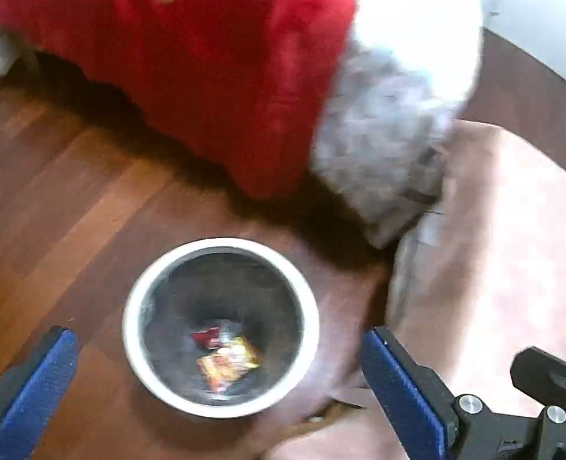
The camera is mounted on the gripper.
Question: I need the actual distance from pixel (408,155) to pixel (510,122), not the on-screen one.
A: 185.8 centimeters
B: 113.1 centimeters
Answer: B

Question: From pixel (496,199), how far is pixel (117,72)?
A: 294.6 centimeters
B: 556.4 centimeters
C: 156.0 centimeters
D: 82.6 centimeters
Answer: D

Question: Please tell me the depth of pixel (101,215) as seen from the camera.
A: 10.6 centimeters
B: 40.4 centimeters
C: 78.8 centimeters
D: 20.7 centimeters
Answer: C

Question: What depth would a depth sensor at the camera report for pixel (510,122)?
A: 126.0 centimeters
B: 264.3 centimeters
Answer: A

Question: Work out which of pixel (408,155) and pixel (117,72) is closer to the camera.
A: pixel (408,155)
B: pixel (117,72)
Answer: A

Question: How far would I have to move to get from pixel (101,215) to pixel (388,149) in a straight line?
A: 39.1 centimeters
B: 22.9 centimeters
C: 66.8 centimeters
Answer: C

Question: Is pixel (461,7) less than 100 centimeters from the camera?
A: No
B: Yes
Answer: B

